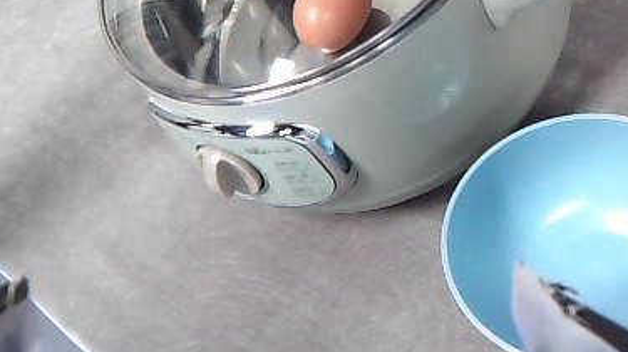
Turn the image upside down: which of the steamer or the brown egg located at [334, 4] would now appear lower? Format: JSON
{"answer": "the brown egg"}
To extend this photo's scene beyond the steamer, continuing away from the gripper, should I add canvas on the right or left edge? Format: JSON
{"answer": "right"}
